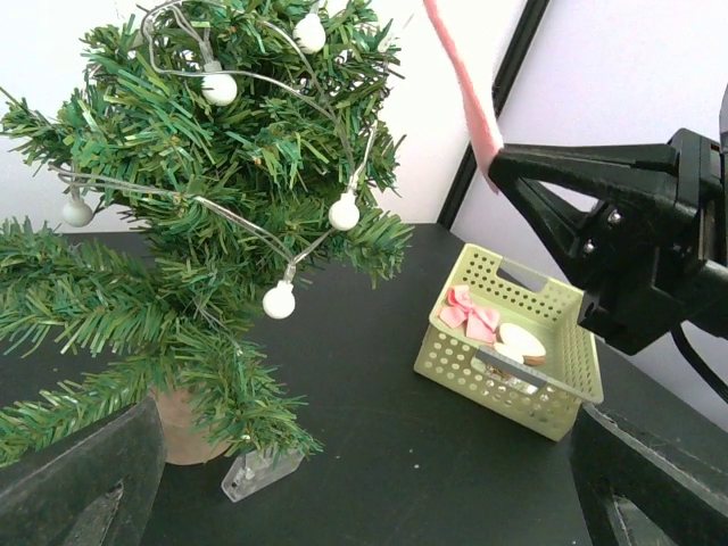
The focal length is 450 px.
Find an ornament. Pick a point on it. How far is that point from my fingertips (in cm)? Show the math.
Where the fingertips would meet: at (369, 431), depth ~ 9.6 cm
Ornament: at (218, 85), depth ~ 19.6 cm
Ahead = object depth - fingertip depth = 19.6 - 9.6 = 10.0 cm
Right of the fingertips ~ -6.6 cm
Down from the fingertips ~ -11.8 cm
Straight-line distance = sqrt(ahead**2 + right**2 + down**2) = sqrt(10.0**2 + (-6.6)**2 + (-11.8)**2) = 16.8 cm
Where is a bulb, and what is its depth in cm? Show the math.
Pixel: (279, 300)
Opposite edges: (279, 281), (279, 319)
Size in pixels = 319 - 281 = 38 px
Actual size ~ 1.8 cm
Distance from the camera = focal length * actual size / size in pixels = 450 * 1.8 / 38 = 21.3 cm
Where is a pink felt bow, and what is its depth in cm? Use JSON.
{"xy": [481, 321], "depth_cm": 68.9}
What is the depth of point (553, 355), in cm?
67.8
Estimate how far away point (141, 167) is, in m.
0.203
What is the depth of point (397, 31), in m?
0.728
